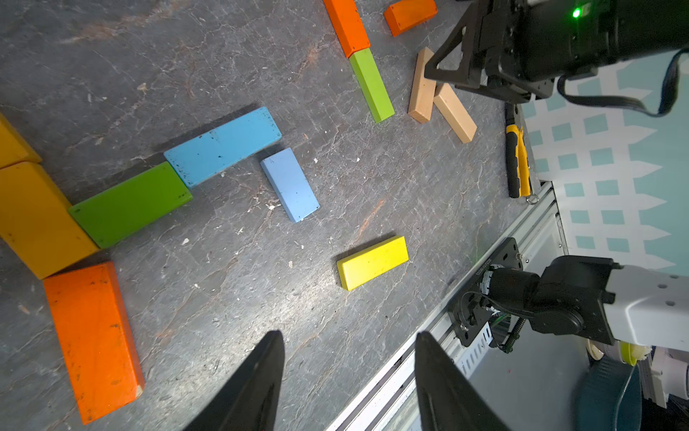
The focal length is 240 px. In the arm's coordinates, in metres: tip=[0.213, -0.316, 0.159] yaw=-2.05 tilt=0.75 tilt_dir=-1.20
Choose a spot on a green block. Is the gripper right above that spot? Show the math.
Green block: pixel (130, 205)
Spot straight below the gripper: (264, 279)
Error right in the picture: about -0.093 m
Error up in the picture: about 0.058 m
Picture right, in the arm's axes = (cos(yaw), sin(yaw)) = (cos(-2.05), sin(-2.05)) = (-0.461, -0.887)
Picture up, in the arm's axes = (-sin(yaw), cos(yaw)) = (0.887, -0.461)
Move = error right * picture right + error up * picture up = -0.093 * (-0.461, -0.887) + 0.058 * (0.887, -0.461) = (0.094, 0.056) m
New position = tip + move = (0.213, -0.316) + (0.094, 0.056) = (0.307, -0.260) m
Length of the move = sqrt(0.094^2 + 0.056^2) = 0.109 m
Lined up (within 0.02 m)? 0.109 >= 0.02, so no
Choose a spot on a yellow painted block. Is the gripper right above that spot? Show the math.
Yellow painted block: pixel (374, 261)
Spot straight below the gripper: (264, 279)
Error right in the picture: about 0.113 m
Error up in the picture: about 0.009 m
Picture right, in the arm's axes = (cos(yaw), sin(yaw)) = (cos(-2.05), sin(-2.05)) = (-0.461, -0.887)
Picture up, in the arm's axes = (-sin(yaw), cos(yaw)) = (0.887, -0.461)
Move = error right * picture right + error up * picture up = 0.113 * (-0.461, -0.887) + 0.009 * (0.887, -0.461) = (-0.044, -0.104) m
New position = tip + move = (0.213, -0.316) + (-0.044, -0.104) = (0.169, -0.420) m
Length of the move = sqrt((-0.044)^2 + (-0.104)^2) = 0.113 m
Lined up (within 0.02 m)? 0.113 >= 0.02, so no
